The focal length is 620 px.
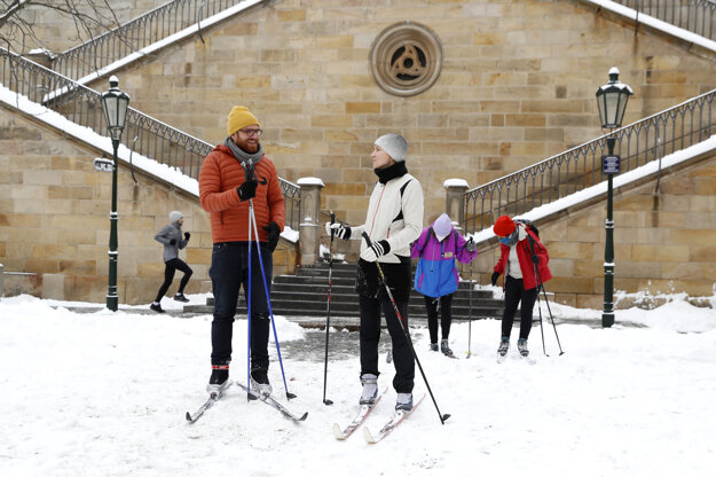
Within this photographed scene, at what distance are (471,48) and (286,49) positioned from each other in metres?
4.72

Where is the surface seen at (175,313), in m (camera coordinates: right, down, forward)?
(-3.34, 1.38, 11.33)

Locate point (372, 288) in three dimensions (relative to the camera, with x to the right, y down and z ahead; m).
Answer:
(0.11, 0.37, 4.58)

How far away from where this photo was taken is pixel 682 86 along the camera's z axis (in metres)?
14.6

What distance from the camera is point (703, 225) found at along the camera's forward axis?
1163 cm

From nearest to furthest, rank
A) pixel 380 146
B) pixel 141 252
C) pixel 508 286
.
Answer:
pixel 380 146, pixel 508 286, pixel 141 252

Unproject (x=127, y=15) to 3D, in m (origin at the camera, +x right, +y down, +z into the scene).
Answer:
(-7.52, -7.28, 20.17)

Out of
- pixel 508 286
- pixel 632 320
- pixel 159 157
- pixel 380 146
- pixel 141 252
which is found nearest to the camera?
pixel 380 146

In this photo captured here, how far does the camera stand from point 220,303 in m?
4.60

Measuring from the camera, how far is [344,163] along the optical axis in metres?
16.0

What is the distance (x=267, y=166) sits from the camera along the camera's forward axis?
4902mm

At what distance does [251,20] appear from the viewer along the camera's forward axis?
16.1 meters

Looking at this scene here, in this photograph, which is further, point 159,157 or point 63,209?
point 159,157

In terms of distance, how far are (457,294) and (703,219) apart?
4.83 meters

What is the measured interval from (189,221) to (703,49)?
12.4 m

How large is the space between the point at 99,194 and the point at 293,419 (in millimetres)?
10761

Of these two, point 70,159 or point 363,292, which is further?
point 70,159

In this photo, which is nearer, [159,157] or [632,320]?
[632,320]

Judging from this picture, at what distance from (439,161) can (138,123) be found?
303 inches

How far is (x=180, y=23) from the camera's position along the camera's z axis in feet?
59.2

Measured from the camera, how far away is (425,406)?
475cm

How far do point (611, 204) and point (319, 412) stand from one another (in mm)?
7089

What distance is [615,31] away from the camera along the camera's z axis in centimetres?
1470
